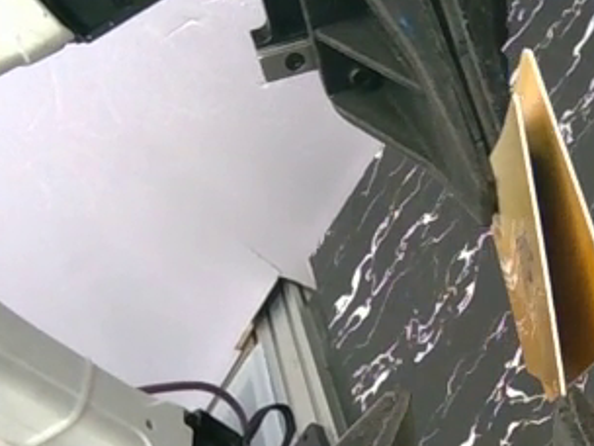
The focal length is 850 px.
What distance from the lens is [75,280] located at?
0.88 meters

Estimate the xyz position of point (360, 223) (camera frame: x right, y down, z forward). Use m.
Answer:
(0.063, 0.001, 0.816)

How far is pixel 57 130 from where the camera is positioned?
0.81m

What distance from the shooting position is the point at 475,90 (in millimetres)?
208

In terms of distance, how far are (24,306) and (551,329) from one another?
30.87 inches

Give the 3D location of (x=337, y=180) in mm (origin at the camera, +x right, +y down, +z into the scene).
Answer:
(44, -41, 872)

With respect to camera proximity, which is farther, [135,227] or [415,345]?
[135,227]

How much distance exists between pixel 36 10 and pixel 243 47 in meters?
0.47

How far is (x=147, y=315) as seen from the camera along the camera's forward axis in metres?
0.91

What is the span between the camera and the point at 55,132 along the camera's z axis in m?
0.81

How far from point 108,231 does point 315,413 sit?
27.5cm

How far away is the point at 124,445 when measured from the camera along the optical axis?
1.765 ft

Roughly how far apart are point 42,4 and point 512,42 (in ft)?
1.50

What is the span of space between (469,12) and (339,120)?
0.64m

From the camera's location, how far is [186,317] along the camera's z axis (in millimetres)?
918

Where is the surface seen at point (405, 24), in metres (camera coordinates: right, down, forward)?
(0.027, -0.048, 0.208)

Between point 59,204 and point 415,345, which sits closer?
point 415,345

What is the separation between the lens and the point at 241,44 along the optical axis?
0.80 meters

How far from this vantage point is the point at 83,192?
842mm
